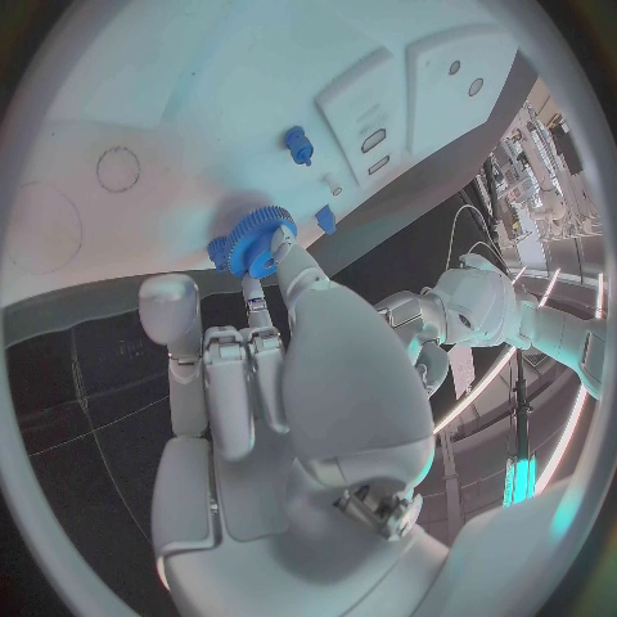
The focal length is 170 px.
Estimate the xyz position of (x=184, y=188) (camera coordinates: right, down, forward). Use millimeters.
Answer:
(-74, -59, 82)

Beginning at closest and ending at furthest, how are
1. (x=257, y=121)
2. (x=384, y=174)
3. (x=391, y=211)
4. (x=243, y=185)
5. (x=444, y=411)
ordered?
1. (x=257, y=121)
2. (x=243, y=185)
3. (x=384, y=174)
4. (x=391, y=211)
5. (x=444, y=411)

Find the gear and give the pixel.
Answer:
[253,243]

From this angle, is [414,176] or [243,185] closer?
[243,185]

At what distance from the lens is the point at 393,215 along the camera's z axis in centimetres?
35.2

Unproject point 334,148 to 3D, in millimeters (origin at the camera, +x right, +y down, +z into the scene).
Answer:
(25, -102, 115)

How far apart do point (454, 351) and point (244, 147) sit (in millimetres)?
1325

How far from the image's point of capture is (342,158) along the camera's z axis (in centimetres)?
13.0

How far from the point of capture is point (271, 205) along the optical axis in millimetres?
147

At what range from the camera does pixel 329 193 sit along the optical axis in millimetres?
174

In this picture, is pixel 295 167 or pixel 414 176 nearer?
pixel 295 167

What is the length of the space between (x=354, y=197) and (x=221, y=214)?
0.165 metres

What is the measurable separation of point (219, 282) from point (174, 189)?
0.168 m

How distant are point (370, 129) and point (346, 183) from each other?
0.067 meters

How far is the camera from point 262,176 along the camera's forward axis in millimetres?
112

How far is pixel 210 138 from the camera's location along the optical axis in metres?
0.066

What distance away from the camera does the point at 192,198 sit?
93 mm

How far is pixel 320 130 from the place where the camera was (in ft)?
0.312
